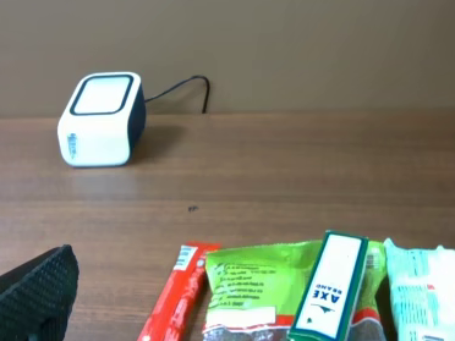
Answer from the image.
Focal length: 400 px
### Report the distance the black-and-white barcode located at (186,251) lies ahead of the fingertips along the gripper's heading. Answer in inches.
7.9 inches

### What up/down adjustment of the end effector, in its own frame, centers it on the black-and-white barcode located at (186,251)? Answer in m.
down by 0.179 meters

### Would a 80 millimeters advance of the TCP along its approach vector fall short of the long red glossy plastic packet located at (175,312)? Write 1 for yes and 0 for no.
1

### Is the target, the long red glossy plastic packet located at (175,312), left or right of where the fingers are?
left

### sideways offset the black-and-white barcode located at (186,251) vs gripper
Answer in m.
left by 0.073 meters

